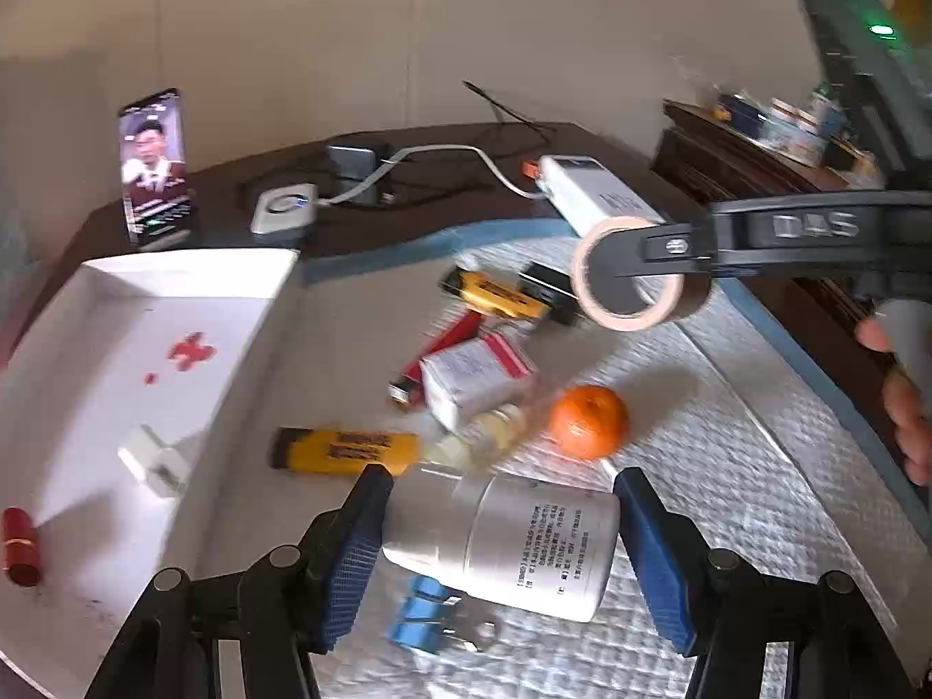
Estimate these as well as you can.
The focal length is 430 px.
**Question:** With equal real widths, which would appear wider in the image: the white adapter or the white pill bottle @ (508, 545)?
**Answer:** the white pill bottle

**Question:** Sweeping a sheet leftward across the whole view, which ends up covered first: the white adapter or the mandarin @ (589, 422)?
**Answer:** the mandarin

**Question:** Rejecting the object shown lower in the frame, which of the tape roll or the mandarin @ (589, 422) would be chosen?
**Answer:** the tape roll

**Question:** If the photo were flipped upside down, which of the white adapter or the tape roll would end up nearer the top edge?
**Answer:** the white adapter

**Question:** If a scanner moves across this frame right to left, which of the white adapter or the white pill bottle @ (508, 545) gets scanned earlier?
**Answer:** the white pill bottle

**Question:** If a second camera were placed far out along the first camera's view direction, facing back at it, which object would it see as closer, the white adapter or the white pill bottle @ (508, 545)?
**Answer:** the white adapter

